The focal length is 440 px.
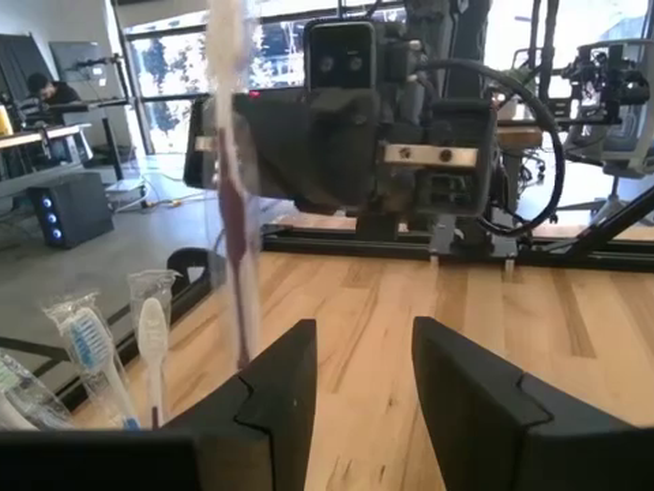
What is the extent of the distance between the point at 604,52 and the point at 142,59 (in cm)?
477.2

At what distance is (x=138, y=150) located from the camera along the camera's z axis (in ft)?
17.231

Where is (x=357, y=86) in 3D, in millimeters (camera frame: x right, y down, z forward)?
(18, -93, 259)

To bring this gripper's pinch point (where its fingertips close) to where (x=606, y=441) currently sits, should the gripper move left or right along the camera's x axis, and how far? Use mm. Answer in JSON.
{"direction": "right", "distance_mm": 18}

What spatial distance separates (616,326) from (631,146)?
95.05 inches

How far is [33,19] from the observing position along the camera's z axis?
14.707 ft

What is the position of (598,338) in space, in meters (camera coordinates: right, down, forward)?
(0.293, 0.101, 0.470)

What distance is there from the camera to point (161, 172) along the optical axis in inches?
192.77

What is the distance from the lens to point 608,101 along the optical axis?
1.887 meters

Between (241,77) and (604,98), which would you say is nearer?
(241,77)

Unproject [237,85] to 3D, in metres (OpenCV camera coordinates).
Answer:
(-0.034, -0.061, 0.170)

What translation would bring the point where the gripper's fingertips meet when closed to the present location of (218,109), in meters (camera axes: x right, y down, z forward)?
(-0.052, -0.072, 0.061)

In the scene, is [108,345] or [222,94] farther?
[108,345]

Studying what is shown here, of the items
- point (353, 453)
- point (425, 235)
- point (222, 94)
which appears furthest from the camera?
point (425, 235)

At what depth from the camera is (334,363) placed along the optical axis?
1.548 ft

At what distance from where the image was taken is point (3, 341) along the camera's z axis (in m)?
2.265

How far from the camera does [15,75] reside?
3672 mm

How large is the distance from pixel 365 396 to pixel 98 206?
12.340ft

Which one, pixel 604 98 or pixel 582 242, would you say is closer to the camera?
pixel 582 242

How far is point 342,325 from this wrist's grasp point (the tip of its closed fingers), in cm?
43.8

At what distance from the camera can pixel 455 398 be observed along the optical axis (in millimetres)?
79

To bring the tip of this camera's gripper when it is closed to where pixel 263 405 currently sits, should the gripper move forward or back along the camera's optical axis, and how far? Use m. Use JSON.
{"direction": "back", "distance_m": 0.046}

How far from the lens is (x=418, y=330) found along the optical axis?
0.098m

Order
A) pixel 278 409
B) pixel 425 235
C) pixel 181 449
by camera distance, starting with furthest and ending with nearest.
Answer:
pixel 425 235
pixel 278 409
pixel 181 449

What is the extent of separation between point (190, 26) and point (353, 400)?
5.481 m

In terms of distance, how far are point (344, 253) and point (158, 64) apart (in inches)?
206.27

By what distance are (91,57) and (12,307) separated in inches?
94.70
